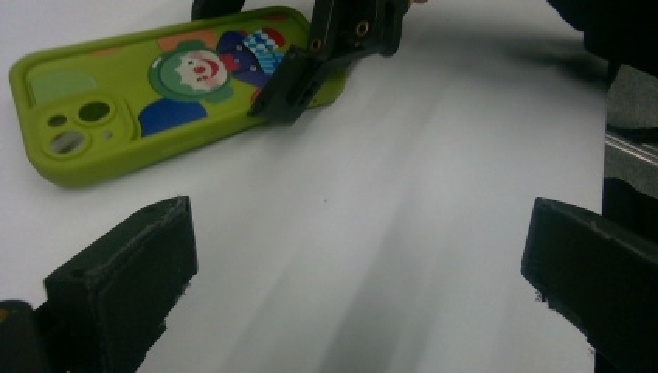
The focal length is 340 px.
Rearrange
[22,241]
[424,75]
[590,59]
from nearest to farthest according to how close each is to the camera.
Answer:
[22,241], [424,75], [590,59]

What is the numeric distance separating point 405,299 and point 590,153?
153 mm

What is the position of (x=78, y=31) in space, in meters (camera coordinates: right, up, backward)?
(-0.143, 0.088, -0.190)

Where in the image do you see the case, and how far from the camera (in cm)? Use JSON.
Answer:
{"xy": [117, 100], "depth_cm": 15.5}

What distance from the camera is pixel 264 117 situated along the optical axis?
0.537 ft

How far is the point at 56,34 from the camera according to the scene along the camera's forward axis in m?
0.187

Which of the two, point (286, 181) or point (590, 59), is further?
point (590, 59)

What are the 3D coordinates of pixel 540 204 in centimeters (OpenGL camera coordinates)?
(5.1, -0.4, -8.1)

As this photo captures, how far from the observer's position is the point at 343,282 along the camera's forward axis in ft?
0.456

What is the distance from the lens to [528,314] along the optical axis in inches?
5.64

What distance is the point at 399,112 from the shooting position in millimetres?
192

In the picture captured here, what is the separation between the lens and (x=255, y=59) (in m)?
0.181

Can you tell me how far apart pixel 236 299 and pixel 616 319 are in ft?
0.372

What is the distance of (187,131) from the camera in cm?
15.2

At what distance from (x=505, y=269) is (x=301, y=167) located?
0.105 m

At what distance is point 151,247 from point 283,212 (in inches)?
3.34

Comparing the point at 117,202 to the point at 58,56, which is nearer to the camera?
the point at 117,202

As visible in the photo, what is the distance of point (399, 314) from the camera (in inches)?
5.33
